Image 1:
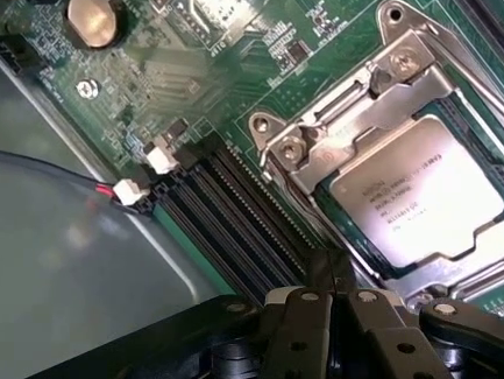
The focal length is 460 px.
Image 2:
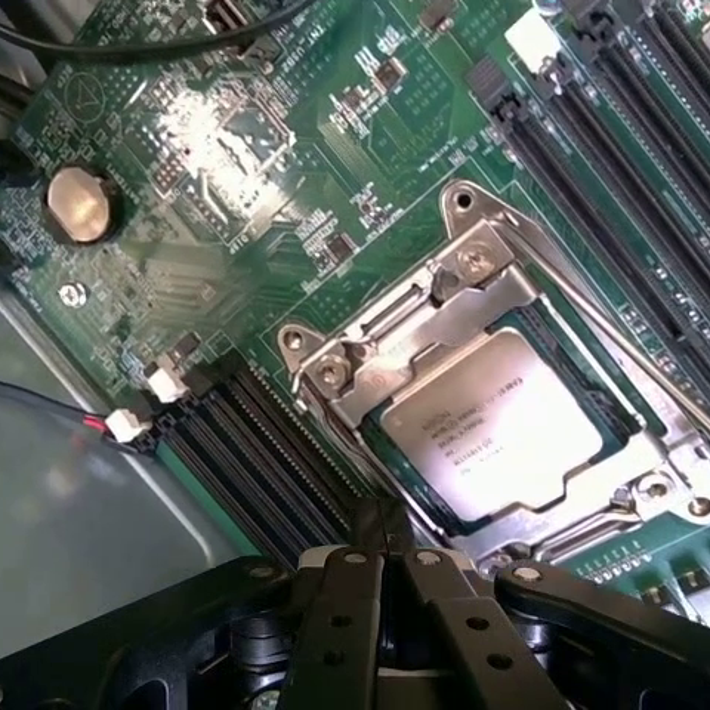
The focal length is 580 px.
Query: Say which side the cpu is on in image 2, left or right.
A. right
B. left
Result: A. right
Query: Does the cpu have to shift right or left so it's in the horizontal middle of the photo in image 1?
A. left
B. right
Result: A. left
